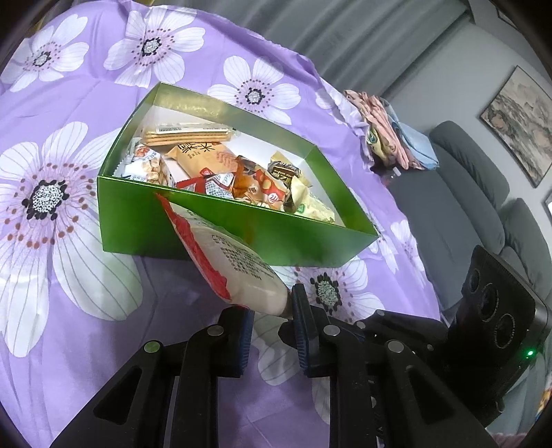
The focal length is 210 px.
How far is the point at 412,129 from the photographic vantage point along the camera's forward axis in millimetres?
826

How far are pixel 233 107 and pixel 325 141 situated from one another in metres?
0.376

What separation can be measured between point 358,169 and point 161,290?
753 millimetres

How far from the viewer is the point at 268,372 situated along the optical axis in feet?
0.440

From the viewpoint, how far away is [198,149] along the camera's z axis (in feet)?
0.682

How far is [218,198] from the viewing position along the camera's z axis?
116 mm

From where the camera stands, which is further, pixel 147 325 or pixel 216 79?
pixel 216 79

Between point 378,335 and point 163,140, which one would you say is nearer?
point 378,335

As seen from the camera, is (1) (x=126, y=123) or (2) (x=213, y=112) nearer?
(1) (x=126, y=123)

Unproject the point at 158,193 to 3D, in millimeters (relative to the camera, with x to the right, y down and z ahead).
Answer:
(-61, -22, 98)

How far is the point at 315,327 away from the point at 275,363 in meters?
0.086

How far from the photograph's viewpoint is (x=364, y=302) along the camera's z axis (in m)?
0.256

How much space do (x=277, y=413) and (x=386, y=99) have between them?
65.03 inches

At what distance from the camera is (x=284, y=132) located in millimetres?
299

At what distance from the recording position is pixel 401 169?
0.722 metres

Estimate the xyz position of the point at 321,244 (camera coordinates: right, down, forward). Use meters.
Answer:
(0.044, 0.008, 0.197)

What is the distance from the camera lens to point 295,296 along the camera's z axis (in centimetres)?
10.5

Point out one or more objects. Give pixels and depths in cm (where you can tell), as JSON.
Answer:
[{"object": "cracker pack", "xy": [186, 134], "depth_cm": 19.9}, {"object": "grey sofa", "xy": [483, 206]}, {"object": "white snack packet", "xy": [238, 265], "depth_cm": 8.6}]
